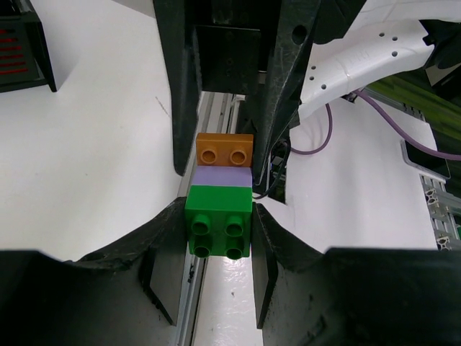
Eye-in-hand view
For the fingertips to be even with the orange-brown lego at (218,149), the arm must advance 3cm.
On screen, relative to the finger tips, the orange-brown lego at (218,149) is higher.
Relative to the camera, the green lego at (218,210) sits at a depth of 13cm.
